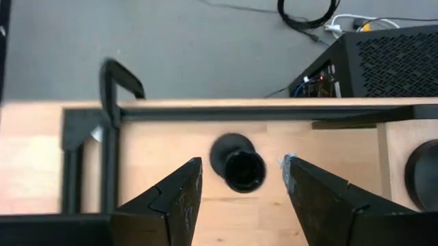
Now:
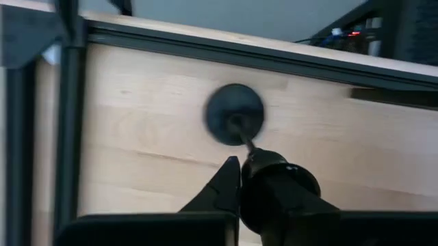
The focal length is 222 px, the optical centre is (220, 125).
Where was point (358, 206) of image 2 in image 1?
hidden
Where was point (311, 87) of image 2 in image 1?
[283, 126]
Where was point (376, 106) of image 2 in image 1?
[331, 132]
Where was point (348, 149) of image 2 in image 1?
hidden
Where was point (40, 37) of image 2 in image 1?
[89, 123]
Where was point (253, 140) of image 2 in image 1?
hidden
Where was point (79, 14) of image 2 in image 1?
[116, 104]
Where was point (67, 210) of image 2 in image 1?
out of view
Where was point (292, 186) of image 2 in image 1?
on the gripper
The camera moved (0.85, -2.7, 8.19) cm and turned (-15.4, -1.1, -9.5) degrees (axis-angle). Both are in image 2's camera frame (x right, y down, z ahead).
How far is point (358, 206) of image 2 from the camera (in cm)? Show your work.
Match in image 1: hidden, so can't triangulate
Depth: about 24.0 cm
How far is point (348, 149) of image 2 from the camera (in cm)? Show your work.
Match in image 1: hidden, so can't triangulate
Depth: about 22.9 cm
